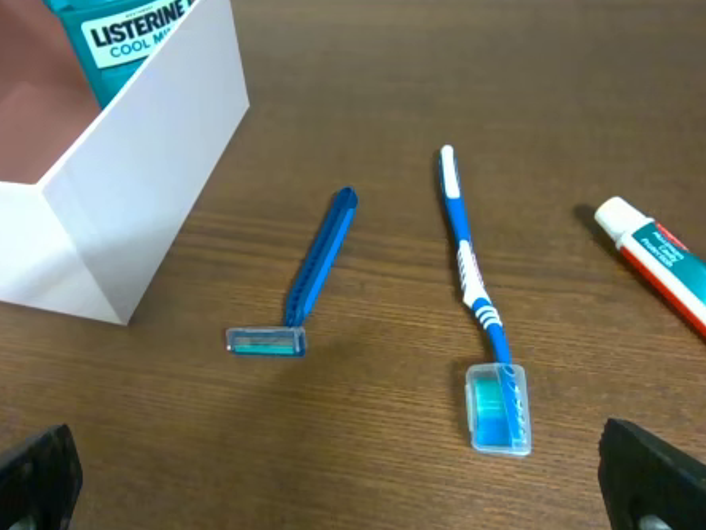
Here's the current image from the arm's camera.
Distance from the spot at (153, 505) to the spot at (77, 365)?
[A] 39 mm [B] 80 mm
B
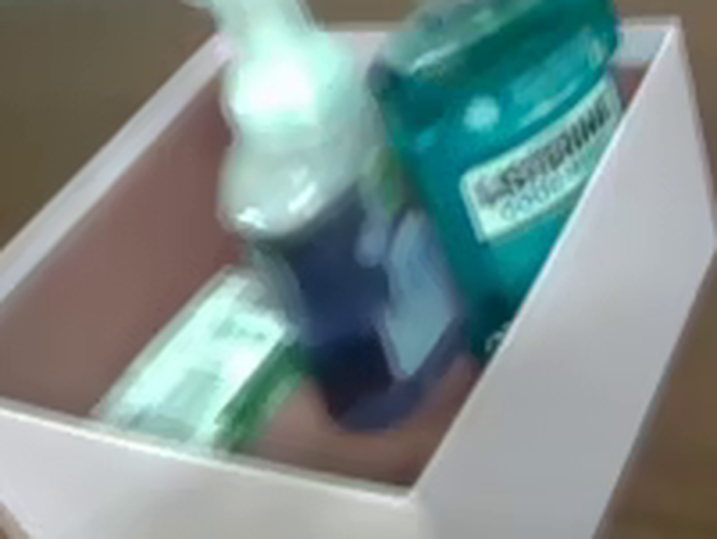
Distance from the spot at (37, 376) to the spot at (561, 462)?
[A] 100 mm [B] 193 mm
B
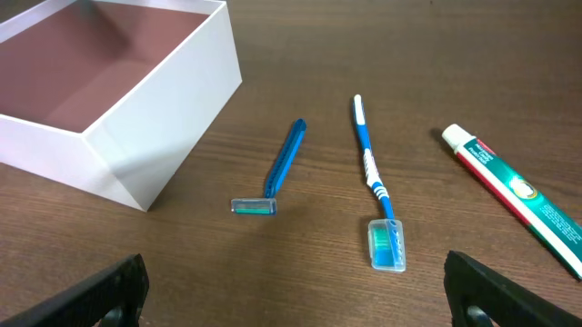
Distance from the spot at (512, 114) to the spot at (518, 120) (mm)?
9 mm
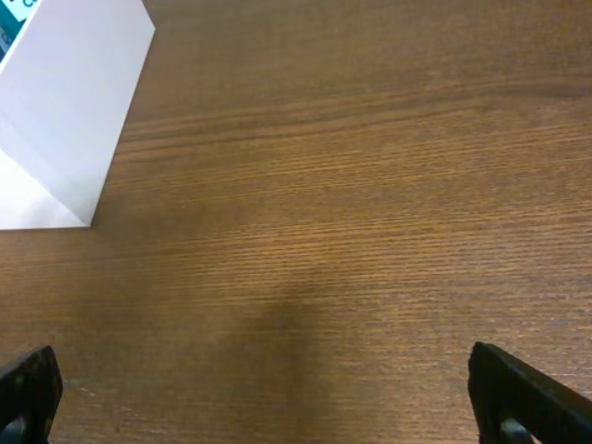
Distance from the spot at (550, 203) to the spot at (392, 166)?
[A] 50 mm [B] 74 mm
B
